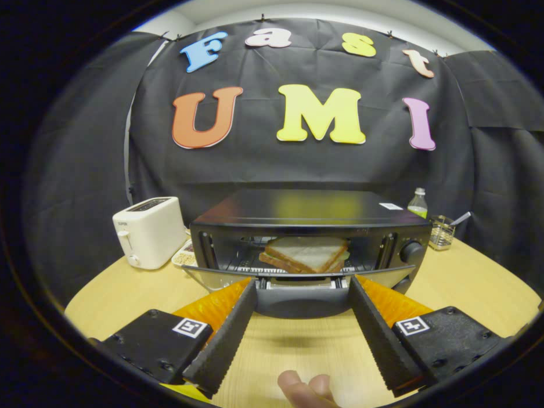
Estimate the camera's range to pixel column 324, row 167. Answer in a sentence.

From the viewpoint of this photo, pixel column 324, row 167 is 63.7 cm away.

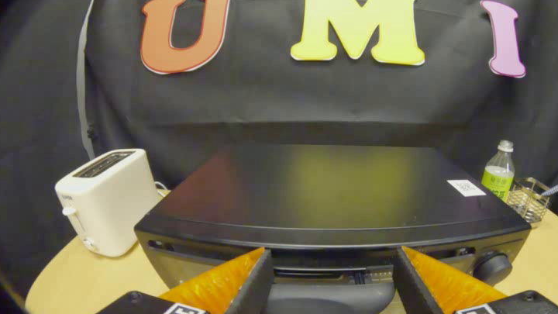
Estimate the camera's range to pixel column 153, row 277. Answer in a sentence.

From the viewpoint of this photo, pixel column 153, row 277 is 32.7 cm away.

